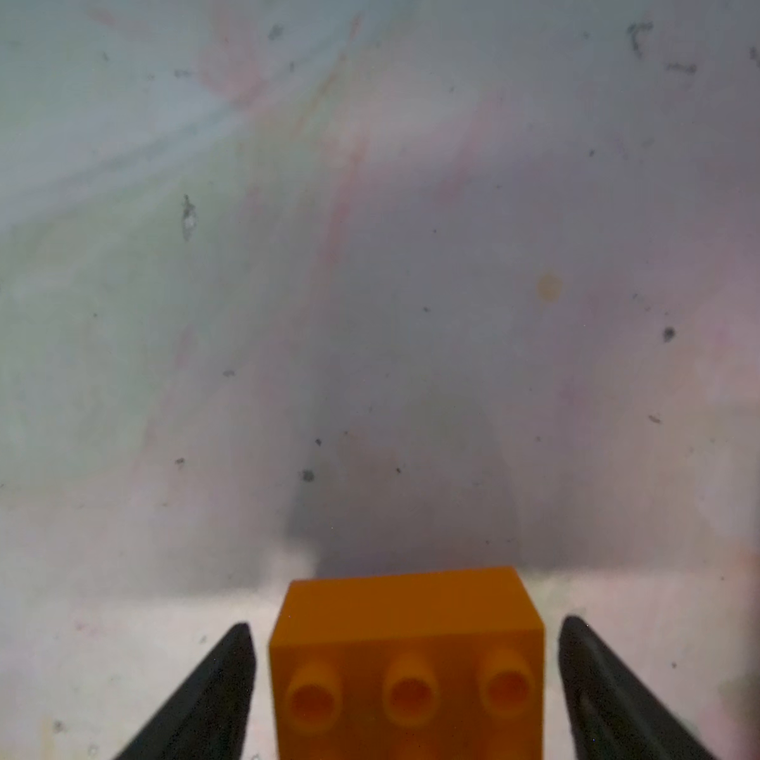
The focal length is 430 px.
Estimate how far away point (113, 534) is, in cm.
10.7
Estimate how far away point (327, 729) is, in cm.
7.4
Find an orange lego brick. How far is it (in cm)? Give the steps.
Location: (405, 660)
Opposite edges: (270, 663), (543, 663)
Size in the image = 543 - 270 = 273 px
Real size: about 4.7 cm
Distance from the camera = focal length * real size / size in the image = 430 * 4.7 / 273 = 7.4 cm
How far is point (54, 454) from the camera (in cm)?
10.3
